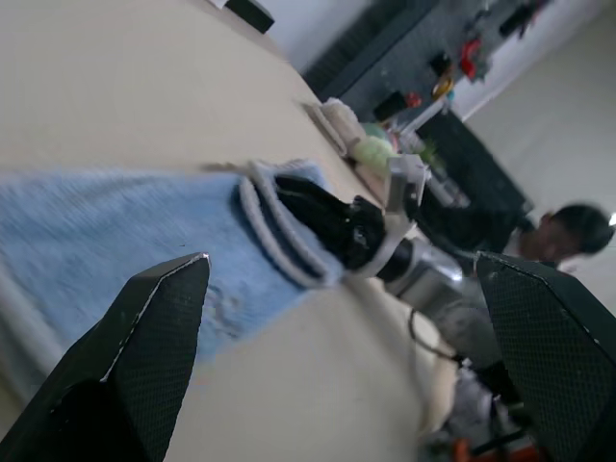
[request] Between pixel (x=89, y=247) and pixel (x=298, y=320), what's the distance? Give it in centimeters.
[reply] 14 centimeters
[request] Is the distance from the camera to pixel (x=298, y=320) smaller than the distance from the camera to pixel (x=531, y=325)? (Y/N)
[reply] N
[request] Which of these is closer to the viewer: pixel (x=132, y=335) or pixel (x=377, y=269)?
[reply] Pixel (x=132, y=335)
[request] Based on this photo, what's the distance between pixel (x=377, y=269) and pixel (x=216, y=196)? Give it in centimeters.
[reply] 15 centimeters
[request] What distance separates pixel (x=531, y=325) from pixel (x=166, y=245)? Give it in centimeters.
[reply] 17 centimeters
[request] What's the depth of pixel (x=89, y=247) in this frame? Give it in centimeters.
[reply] 16 centimeters
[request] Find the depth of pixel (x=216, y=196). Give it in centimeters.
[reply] 26 centimeters
